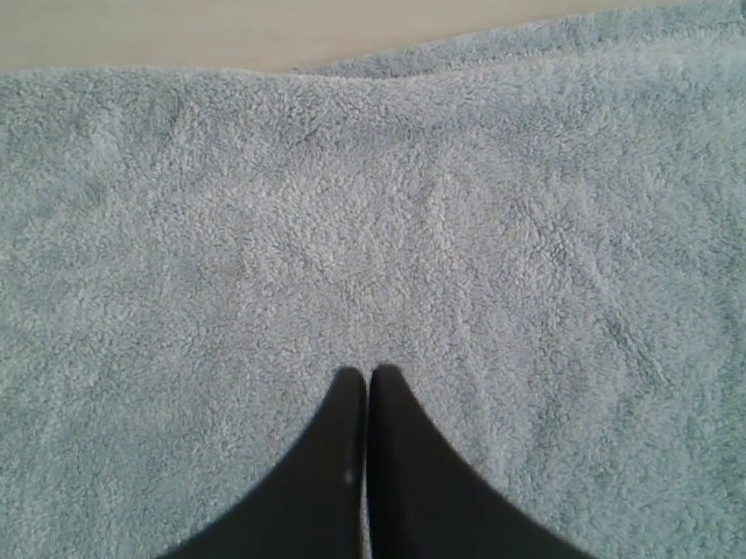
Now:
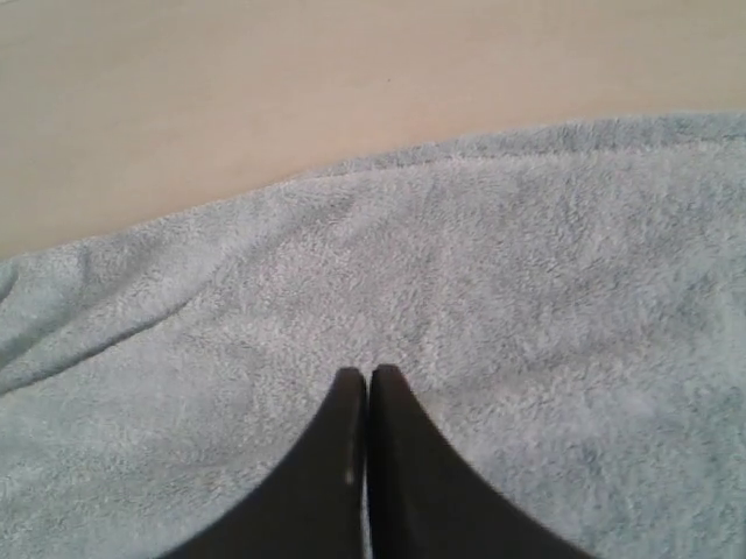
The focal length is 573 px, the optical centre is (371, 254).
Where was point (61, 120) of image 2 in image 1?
out of view
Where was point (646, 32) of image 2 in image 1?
out of view
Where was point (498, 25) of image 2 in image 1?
out of view
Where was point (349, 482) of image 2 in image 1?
on the gripper
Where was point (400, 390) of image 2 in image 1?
on the gripper
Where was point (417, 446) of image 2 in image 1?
on the gripper
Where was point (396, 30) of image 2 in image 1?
out of view
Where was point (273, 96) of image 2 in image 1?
out of view
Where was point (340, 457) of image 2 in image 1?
on the gripper
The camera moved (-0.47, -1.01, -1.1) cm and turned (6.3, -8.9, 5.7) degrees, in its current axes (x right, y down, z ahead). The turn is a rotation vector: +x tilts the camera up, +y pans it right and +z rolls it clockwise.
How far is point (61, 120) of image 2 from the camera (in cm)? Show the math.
Match in image 1: out of view, so can't triangulate
Depth ≈ 47.6 cm
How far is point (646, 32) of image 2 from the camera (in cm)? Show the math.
Match in image 1: out of view, so can't triangulate
Depth ≈ 32.8 cm
